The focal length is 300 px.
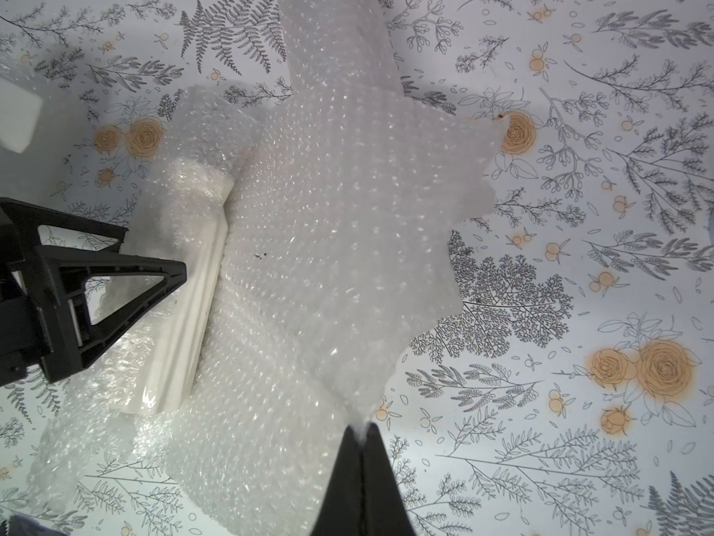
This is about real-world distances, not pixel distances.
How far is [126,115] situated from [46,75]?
108mm

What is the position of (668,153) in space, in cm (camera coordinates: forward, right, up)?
(26.1, 27.2, 9.4)

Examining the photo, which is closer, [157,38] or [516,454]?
[516,454]

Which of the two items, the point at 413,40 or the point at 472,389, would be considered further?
the point at 413,40

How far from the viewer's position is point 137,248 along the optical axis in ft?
0.74

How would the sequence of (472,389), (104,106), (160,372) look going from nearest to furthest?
(160,372) → (472,389) → (104,106)

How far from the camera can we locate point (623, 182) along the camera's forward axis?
10.28 inches

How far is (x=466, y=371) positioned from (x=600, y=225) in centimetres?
16.5

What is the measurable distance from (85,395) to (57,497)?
0.11m

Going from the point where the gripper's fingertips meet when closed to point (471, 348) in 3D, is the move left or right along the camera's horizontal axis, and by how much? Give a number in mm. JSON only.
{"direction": "right", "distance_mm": 96}

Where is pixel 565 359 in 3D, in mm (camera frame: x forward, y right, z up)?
(247, 172, -71)

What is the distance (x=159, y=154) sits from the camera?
0.847 feet

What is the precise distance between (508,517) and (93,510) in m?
0.36

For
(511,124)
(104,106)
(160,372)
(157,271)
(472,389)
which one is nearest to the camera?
(157,271)

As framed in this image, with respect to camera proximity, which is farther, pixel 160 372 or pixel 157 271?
pixel 160 372

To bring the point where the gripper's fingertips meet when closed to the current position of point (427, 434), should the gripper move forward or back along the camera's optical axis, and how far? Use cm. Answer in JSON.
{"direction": "forward", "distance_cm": 15.3}

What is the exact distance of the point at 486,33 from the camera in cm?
28.8

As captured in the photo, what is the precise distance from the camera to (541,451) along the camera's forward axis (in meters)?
0.24

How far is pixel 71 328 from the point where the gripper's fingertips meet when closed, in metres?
0.17

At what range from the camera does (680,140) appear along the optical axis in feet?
0.86

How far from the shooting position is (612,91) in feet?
0.89

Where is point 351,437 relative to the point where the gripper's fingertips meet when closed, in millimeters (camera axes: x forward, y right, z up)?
(-8, -2, 5)

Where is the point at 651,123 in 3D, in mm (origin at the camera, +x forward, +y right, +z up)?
(266, 261, 120)

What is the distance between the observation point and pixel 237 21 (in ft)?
1.03

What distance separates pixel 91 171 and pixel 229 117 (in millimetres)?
161

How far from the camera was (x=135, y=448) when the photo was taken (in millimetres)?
262

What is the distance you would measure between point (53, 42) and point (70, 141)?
12.6cm
